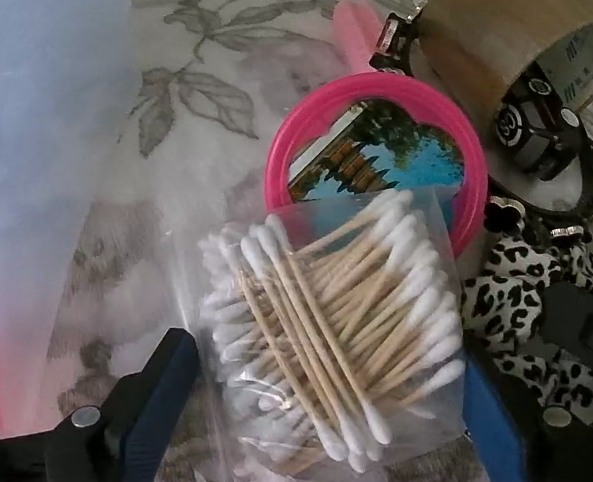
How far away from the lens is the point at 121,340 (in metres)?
0.139

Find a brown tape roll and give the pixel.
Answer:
[519, 37]

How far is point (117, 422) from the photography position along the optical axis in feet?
0.217

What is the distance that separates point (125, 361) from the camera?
0.136 m

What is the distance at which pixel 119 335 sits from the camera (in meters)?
0.140

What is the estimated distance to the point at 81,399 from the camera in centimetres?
12.7

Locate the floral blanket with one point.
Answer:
[255, 37]

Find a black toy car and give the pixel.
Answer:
[538, 131]

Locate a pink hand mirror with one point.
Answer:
(372, 150)
